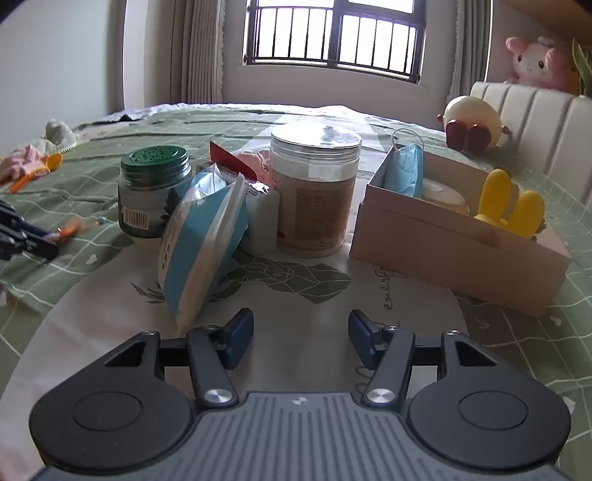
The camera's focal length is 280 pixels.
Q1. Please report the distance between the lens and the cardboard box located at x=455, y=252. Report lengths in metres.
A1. 0.191

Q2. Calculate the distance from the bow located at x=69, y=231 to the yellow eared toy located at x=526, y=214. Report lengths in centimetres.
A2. 46.1

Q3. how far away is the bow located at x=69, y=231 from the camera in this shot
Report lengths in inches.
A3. 8.8

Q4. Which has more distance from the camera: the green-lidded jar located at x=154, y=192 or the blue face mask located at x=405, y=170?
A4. blue face mask

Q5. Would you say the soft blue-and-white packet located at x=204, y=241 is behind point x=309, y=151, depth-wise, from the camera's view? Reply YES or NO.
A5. NO.

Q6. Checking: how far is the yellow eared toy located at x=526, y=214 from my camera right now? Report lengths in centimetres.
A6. 18.6

